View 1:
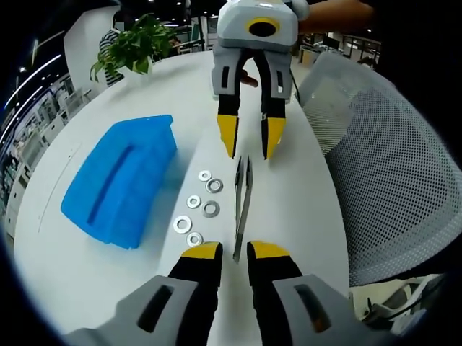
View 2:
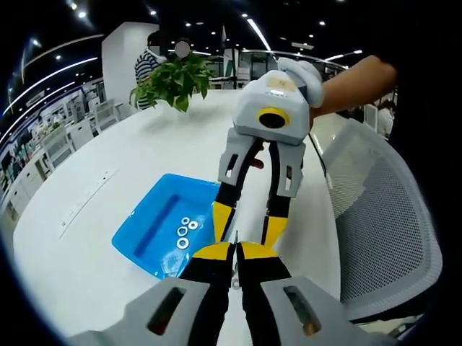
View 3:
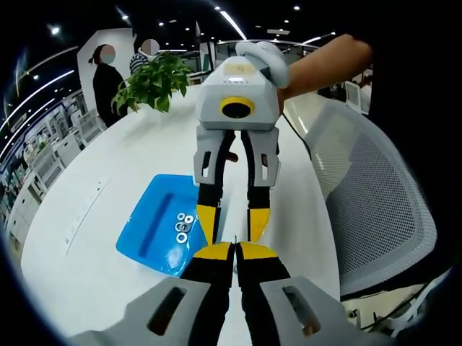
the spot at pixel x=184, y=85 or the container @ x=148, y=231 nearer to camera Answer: the container @ x=148, y=231
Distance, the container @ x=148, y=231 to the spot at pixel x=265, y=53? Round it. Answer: 30 centimeters
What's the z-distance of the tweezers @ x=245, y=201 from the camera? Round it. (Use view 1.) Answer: 16 centimeters
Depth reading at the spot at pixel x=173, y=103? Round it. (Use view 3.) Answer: 94 centimeters
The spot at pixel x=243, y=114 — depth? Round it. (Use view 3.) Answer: 12 centimeters
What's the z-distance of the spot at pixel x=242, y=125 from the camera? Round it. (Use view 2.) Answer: 14 centimeters
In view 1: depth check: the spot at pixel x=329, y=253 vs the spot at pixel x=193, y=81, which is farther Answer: the spot at pixel x=193, y=81
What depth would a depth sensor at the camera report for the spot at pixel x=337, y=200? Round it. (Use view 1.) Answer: 15 centimeters
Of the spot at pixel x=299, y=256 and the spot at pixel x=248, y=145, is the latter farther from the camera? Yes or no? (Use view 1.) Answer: yes
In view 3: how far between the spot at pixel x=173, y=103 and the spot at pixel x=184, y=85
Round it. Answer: 43 centimeters
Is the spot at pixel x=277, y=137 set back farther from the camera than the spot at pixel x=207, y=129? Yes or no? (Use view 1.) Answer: no
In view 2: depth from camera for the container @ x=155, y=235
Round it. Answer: 22 centimeters
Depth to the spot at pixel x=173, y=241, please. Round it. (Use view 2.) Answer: 21 centimeters
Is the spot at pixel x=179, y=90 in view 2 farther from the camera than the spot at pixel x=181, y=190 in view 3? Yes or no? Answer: yes
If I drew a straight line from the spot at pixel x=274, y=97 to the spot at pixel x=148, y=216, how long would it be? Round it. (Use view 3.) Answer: 27 centimeters
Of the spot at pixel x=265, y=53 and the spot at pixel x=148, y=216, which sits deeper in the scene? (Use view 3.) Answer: the spot at pixel x=148, y=216
